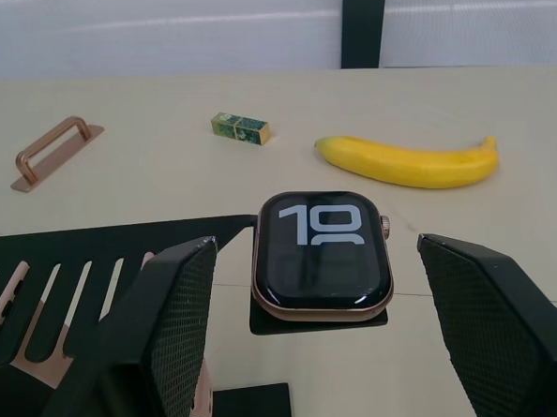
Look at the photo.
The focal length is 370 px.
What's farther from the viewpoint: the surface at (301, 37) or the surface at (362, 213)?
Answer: surface at (301, 37)
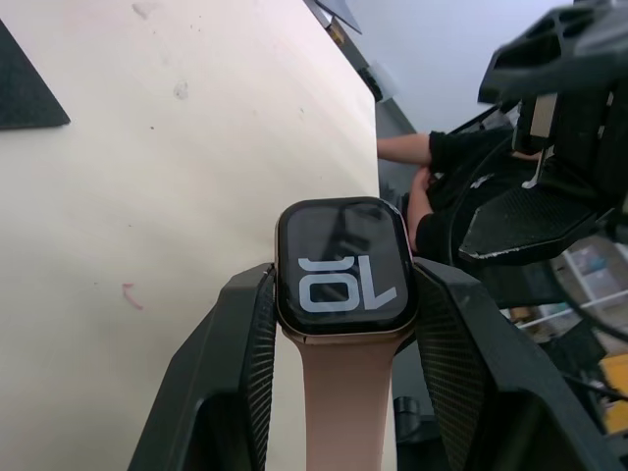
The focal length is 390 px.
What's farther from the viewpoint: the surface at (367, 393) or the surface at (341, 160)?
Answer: surface at (341, 160)
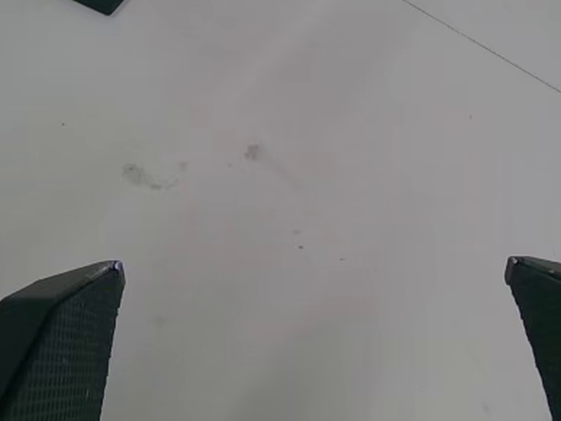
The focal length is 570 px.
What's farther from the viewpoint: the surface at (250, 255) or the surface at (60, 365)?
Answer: surface at (250, 255)
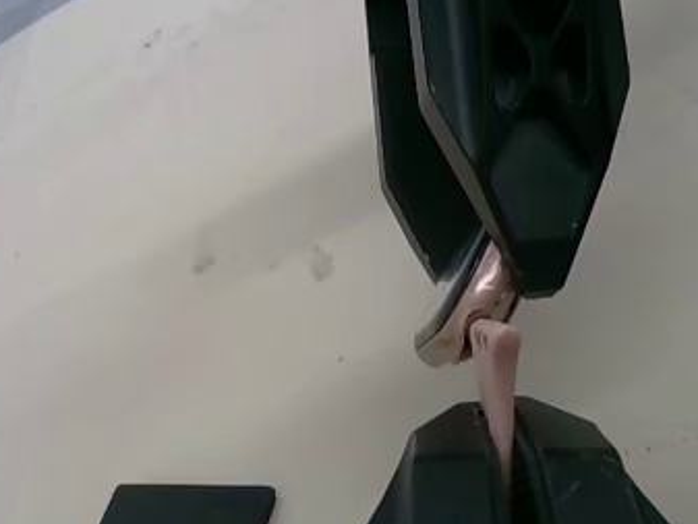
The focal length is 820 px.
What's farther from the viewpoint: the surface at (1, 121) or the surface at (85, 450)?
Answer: surface at (1, 121)
